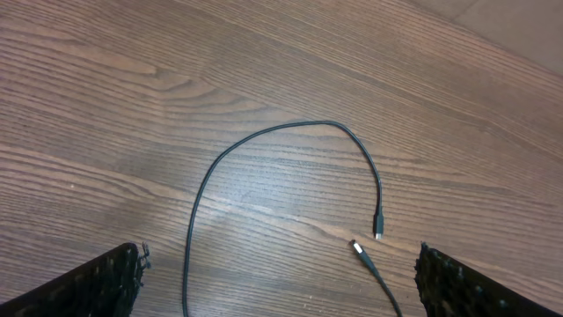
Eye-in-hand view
Q: What is the distance between the camera and the spot at pixel (403, 230)? Roughly is fine.
A: 377 millimeters
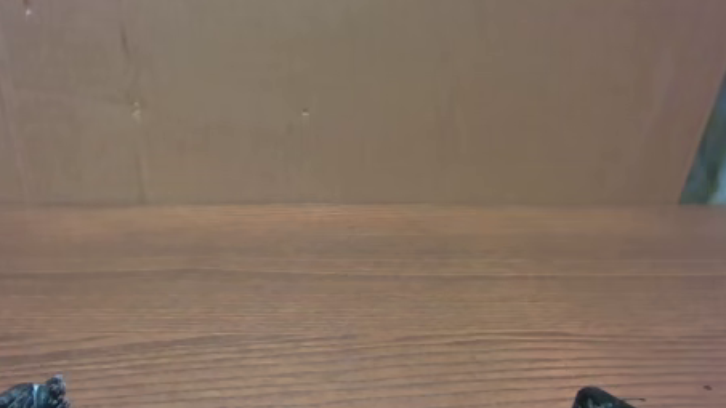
Q: What is the distance between the camera and the spot at pixel (255, 376)? Roughly is fine.
A: 354 millimeters
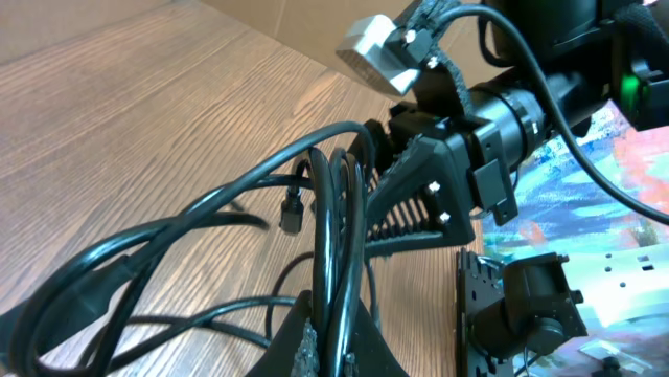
Q: What is the distance between the camera and the spot at pixel (350, 349)? Roughly is fine.
A: 72 millimeters
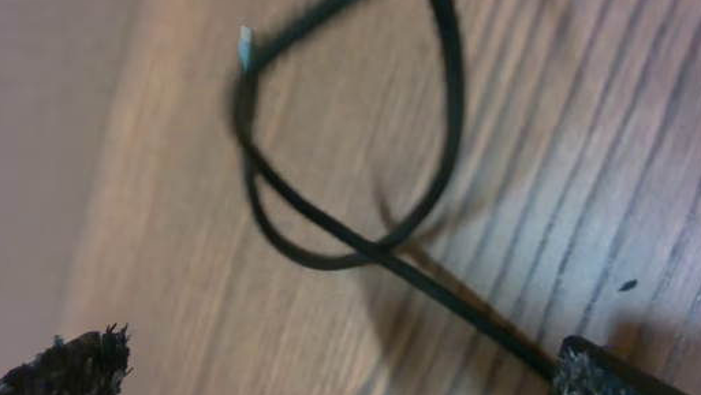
Q: What is the distance between the camera and the spot at pixel (160, 310)? Roughly is fine.
A: 242 millimeters
